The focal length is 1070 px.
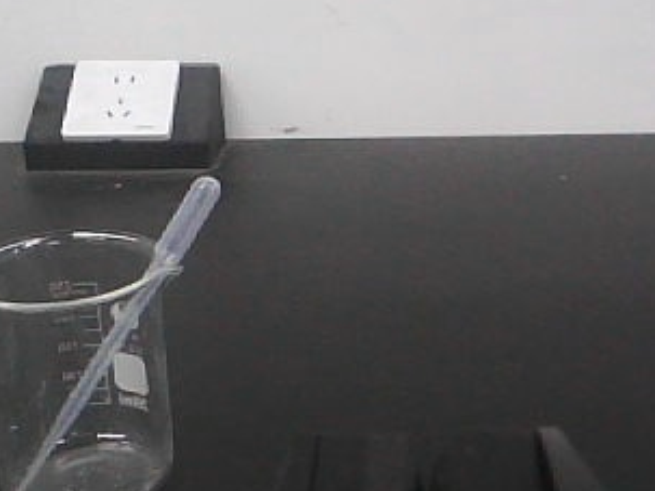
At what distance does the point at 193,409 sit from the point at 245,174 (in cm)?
36.5

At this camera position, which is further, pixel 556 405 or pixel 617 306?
pixel 617 306

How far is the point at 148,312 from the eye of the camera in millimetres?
416

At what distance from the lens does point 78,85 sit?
2.918 ft

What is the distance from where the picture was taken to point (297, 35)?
89.9cm

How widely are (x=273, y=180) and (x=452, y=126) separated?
0.620 feet

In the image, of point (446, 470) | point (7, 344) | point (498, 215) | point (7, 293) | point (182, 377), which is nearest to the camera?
point (446, 470)

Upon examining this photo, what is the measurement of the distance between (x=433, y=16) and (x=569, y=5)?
11.4cm

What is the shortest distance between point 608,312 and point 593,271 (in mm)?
59

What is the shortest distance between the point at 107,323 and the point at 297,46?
54.4 cm

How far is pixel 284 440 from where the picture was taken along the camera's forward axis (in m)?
0.465

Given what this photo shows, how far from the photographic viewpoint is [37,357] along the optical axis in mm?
395

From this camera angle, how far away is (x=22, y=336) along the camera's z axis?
1.291 ft

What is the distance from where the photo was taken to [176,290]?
2.050 feet

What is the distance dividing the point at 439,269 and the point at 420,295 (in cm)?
4.2

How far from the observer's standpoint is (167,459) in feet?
1.447

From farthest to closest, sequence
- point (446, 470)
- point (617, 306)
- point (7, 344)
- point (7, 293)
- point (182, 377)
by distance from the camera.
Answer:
point (617, 306), point (182, 377), point (7, 293), point (7, 344), point (446, 470)

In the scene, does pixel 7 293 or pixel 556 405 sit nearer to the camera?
pixel 7 293

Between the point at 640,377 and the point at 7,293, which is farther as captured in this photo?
the point at 640,377

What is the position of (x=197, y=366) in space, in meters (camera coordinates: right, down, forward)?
(-0.063, 0.060, 0.534)

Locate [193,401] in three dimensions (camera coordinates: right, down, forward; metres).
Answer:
(-0.061, 0.072, 0.501)

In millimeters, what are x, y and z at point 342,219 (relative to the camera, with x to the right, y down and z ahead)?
(10, -18, 729)

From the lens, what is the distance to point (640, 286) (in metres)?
0.604
